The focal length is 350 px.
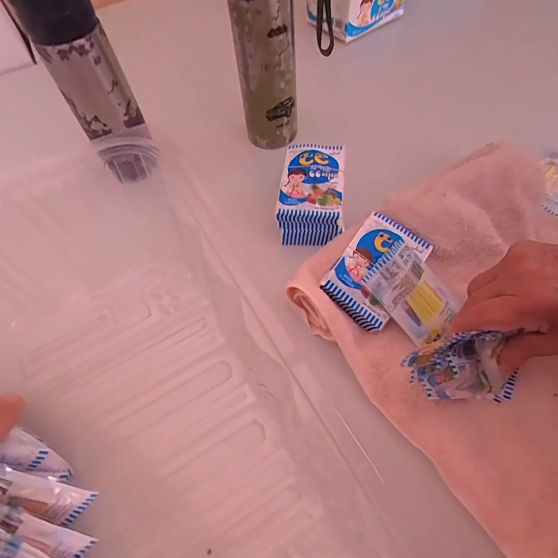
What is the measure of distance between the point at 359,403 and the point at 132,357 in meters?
0.219

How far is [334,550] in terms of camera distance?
26.4 centimetres

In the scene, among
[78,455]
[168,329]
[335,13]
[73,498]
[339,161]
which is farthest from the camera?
[335,13]

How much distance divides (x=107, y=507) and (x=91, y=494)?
0.056ft

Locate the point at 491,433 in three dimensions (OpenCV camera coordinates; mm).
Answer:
(175, 127, 289)

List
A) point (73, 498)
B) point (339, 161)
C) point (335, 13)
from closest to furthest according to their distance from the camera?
point (73, 498) < point (339, 161) < point (335, 13)

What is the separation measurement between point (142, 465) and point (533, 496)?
0.309m

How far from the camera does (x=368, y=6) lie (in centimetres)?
55.9

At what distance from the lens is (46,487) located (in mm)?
257

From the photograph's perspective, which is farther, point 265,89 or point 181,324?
point 265,89

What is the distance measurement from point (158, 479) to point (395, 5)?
2.487 feet

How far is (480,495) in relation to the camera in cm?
26.8

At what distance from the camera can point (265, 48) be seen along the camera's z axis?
1.209 feet

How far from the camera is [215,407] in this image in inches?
12.43

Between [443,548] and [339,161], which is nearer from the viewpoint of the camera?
[443,548]

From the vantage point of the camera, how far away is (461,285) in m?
0.360

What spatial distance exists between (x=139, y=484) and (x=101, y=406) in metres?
0.077

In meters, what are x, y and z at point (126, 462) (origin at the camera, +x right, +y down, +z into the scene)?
(-0.128, 0.154, 0.295)

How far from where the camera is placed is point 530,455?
0.281m

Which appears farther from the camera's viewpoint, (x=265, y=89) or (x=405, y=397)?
(x=265, y=89)

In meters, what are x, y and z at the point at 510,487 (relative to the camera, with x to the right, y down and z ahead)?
(0.178, 0.160, 0.270)

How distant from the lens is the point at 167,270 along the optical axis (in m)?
0.391

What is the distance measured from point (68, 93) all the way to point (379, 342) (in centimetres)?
40.0
